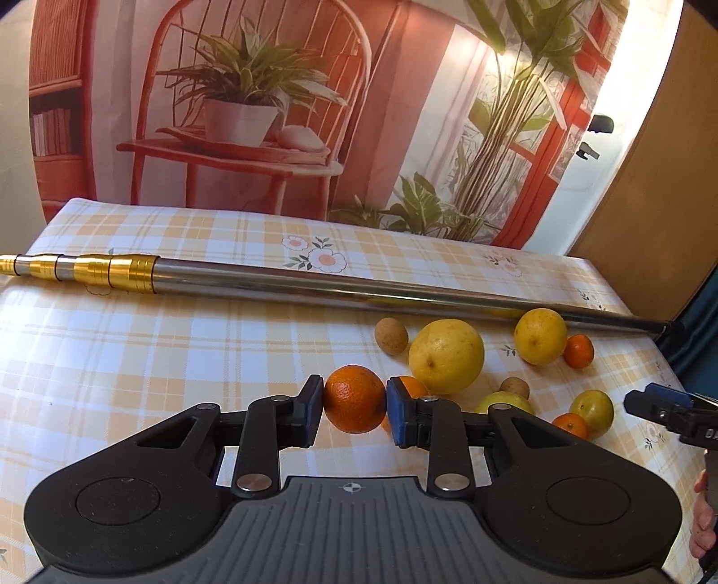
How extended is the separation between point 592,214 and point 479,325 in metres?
0.505

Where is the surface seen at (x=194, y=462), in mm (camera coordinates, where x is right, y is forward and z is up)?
(-36, 65, -36)

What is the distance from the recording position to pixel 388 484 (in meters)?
0.060

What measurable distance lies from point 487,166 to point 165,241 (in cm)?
62.4

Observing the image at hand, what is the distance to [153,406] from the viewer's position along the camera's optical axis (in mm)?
179

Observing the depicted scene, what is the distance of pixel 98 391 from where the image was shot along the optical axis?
0.169 meters

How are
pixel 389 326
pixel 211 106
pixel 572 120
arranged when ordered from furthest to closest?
pixel 572 120 > pixel 211 106 > pixel 389 326

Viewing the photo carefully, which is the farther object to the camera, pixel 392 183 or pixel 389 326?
pixel 392 183

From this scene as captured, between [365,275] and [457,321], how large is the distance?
0.124 m

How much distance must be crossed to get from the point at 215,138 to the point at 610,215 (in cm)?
80.6

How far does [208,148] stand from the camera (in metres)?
0.550

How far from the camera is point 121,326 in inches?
8.23

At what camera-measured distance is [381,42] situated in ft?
1.468

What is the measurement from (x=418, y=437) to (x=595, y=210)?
2.352 ft

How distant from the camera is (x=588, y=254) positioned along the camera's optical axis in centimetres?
60.1

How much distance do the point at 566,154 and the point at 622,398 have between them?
0.577 meters

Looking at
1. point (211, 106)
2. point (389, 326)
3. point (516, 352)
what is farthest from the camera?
point (211, 106)

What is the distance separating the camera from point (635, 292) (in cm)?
53.5

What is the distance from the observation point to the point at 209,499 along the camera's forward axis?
0.172 feet

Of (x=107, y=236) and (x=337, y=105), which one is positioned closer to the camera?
(x=107, y=236)

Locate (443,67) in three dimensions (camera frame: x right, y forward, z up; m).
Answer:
(0.165, 0.483, 0.429)

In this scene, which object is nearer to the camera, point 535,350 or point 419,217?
point 535,350

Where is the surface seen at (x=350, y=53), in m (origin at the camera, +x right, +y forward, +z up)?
(-0.004, 0.460, 0.428)
